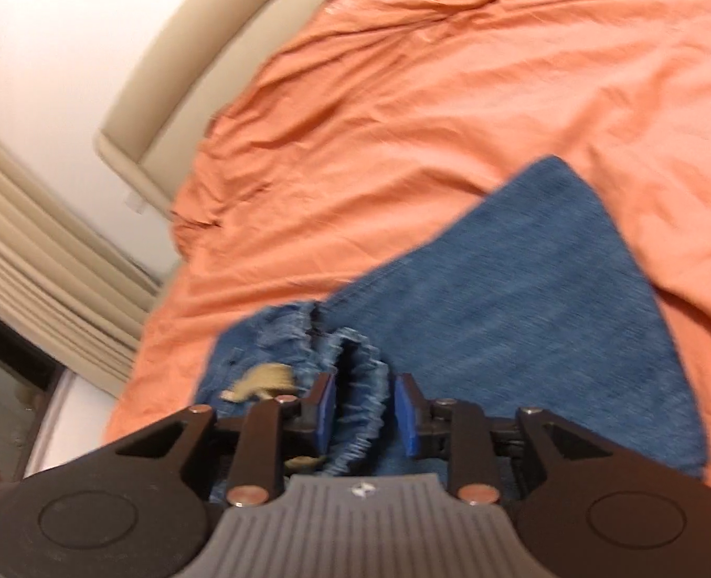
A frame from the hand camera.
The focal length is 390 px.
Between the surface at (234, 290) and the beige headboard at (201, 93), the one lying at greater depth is the beige headboard at (201, 93).
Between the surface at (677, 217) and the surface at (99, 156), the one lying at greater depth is the surface at (99, 156).
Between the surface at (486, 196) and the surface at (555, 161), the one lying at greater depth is the surface at (486, 196).
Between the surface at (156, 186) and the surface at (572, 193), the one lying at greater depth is the surface at (156, 186).
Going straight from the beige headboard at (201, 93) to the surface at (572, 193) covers 127.3 centimeters.
